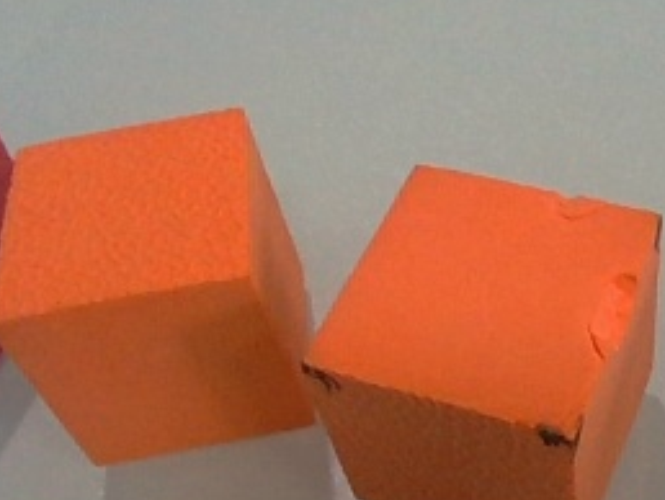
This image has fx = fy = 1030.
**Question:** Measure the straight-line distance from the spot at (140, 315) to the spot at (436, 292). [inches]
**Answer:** Just about 2.7 inches.

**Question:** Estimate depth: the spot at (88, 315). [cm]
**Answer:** Close to 24.1 centimetres.

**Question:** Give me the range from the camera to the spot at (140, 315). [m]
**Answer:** Maybe 0.242 metres.

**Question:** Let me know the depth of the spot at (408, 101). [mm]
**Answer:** I'd estimate 368 millimetres.

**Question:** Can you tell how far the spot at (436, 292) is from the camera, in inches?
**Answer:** Depth: 8.7 inches.

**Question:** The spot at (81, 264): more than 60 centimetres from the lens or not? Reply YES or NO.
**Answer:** NO.

